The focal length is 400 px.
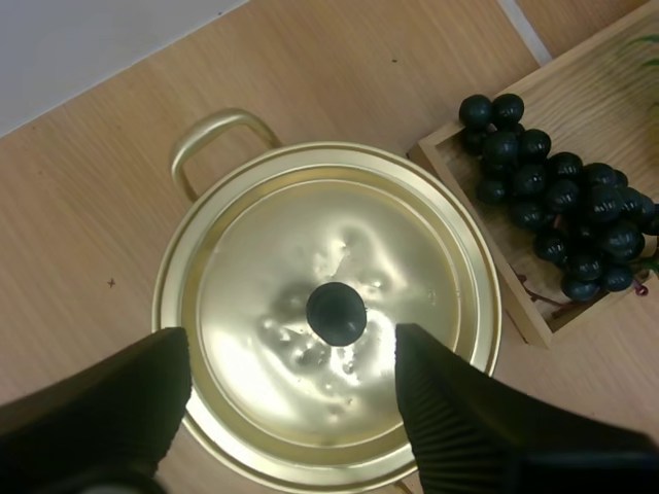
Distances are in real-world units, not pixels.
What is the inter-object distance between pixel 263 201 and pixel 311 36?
152mm

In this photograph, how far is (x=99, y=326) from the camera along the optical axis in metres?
0.257

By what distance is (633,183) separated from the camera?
0.956 feet

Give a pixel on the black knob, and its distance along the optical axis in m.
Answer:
(335, 312), 0.174 m

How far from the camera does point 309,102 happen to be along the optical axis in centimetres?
28.0

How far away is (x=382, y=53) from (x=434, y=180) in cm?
13.2

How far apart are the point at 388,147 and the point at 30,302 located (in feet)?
0.844

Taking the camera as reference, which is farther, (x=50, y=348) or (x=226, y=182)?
(x=50, y=348)

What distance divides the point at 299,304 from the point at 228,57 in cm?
18.7

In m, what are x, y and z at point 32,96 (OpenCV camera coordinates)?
(-0.200, -0.098, 0.260)

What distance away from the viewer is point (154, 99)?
26.9cm

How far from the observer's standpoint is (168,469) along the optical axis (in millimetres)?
255

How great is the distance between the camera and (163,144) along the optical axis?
268mm

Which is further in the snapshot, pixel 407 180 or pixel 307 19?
pixel 307 19

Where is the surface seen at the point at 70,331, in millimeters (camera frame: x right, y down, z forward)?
(-171, 55, 255)

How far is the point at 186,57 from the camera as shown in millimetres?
273

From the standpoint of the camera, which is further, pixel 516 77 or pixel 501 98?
pixel 516 77

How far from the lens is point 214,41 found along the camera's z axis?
0.275m
